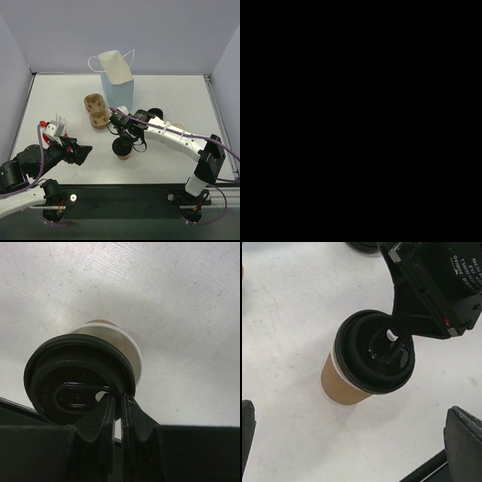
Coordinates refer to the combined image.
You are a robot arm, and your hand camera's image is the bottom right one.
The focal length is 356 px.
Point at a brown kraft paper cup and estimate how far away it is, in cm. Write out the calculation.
Pixel: (336, 386)
Opposite edges: (323, 367), (356, 402)
Size in pixels = sqrt((356 - 323)**2 + (402 - 367)**2) = 48 px
Physical size ~ 5.9 cm
Distance from the camera = focal length * physical size / size in pixels = 356 * 5.9 / 48 = 43.8 cm
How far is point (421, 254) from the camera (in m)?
0.250
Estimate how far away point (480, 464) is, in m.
0.104
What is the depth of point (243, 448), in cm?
13.8
